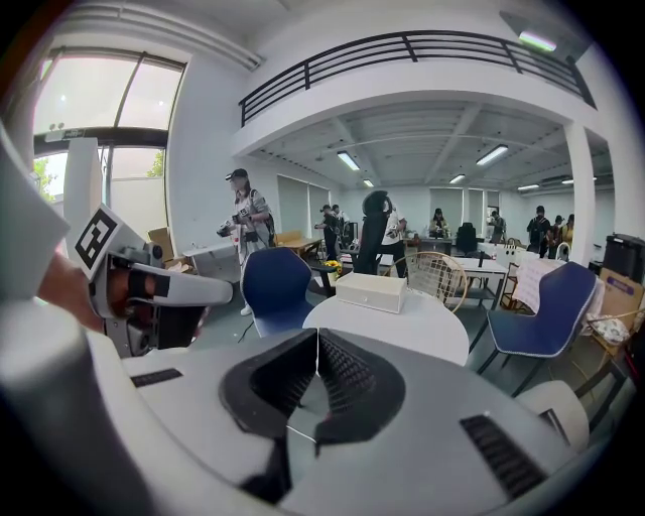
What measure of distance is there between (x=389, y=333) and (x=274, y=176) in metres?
3.994

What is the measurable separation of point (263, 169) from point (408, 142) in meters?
3.274

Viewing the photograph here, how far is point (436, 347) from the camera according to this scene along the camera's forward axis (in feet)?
0.949

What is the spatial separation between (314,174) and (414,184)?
3595 millimetres

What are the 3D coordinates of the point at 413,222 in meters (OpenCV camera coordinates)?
(3.342, -1.238, 4.995)

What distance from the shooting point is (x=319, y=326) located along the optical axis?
1.457 ft

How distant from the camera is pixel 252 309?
0.831 meters

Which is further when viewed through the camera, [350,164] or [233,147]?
[350,164]

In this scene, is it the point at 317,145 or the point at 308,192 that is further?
the point at 308,192

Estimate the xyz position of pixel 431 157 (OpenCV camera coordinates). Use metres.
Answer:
(2.871, -2.578, 3.052)

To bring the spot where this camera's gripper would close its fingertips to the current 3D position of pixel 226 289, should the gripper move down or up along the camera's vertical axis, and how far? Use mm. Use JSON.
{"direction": "up", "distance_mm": 21}

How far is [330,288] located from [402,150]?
3.823 metres

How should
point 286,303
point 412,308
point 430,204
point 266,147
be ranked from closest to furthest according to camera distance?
point 412,308, point 286,303, point 266,147, point 430,204

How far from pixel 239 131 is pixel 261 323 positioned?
3.209 meters

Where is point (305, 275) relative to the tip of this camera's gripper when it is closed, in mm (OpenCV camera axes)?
(-101, 76, 886)

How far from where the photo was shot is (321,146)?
297.8 cm

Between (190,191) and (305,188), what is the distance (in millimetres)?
3448

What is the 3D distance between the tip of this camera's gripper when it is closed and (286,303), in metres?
0.917

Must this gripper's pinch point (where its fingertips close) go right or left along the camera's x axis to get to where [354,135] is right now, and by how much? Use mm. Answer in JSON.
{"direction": "right", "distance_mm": 607}

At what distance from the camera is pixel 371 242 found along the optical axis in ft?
3.143

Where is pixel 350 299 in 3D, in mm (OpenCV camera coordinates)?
(106, 165, 556)

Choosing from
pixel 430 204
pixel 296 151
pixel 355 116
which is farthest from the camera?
pixel 430 204

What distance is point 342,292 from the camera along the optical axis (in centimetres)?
57.3

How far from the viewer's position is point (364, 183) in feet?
15.942

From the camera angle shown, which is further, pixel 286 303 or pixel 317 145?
pixel 317 145

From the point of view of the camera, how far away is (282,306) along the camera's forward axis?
3.100 feet

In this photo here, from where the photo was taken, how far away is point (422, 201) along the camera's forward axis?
4676 mm
